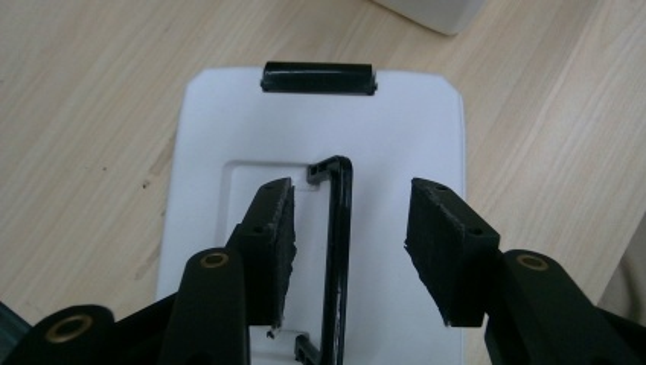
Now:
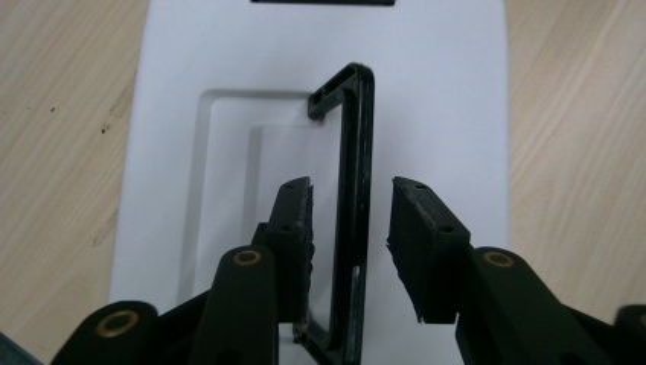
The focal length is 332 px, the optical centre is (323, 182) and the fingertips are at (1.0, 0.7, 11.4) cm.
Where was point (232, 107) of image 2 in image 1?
[248, 173]
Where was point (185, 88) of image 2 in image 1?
[212, 157]
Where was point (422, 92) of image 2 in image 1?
[395, 162]
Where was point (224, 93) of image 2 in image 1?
[243, 163]
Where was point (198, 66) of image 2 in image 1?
[223, 141]
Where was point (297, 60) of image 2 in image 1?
[298, 137]
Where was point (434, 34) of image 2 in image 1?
[404, 117]
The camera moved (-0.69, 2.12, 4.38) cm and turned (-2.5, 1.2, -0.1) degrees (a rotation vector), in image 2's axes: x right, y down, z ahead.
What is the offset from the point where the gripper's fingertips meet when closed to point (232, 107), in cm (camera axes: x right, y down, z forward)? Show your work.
Match in image 1: (248, 173)
Lens distortion: small
Without the rotation = (248, 173) rotated by (2.5, -1.2, 0.1) degrees = (241, 158)
Disparity in y = 158 - 107 = 51 px
Pixels from centre = 158 - 182 = -24 px
Depth = (focal length * move down - pixels from centre * move ahead) / disparity = (332 * 2.12 - (-24) * 4.38) / 51 = (703.84 - (-105.12)) / 51 = 808.96 / 51 = 15.9 cm
Right of the camera = (x - centre x) * depth / focal length = (232 - 323) * 15.9 / 332 = -4.4 cm
Down from the camera = (y - centre y) * depth / focal length = (107 - 182) * 15.9 / 332 = -3.6 cm
From the fingertips = (right, down, depth) - fingertips = (-4.4, -3.6, 15.9) - (1.0, 0.7, 11.4) = (-5.4, -4.3, 4.5) cm
Is that point where the fingertips would close? no
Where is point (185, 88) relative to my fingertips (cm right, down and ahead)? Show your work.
Match in image 1: (212, 157)
Lens distortion: small
Without the rotation = (212, 157) rotated by (2.5, -1.2, 0.1) degrees = (204, 142)
Disparity in y = 142 - 88 = 54 px
Pixels from centre = 142 - 182 = -40 px
Depth = (focal length * move down - pixels from centre * move ahead) / disparity = (332 * 2.12 - (-40) * 4.38) / 54 = (703.84 - (-175.2)) / 54 = 879.04 / 54 = 16.3 cm
Right of the camera = (x - centre x) * depth / focal length = (185 - 323) * 16.3 / 332 = -6.8 cm
Down from the camera = (y - centre y) * depth / focal length = (88 - 182) * 16.3 / 332 = -4.6 cm
From the fingertips = (right, down, depth) - fingertips = (-6.8, -4.6, 16.3) - (1.0, 0.7, 11.4) = (-7.8, -5.3, 4.9) cm
Is that point where the fingertips would close? no
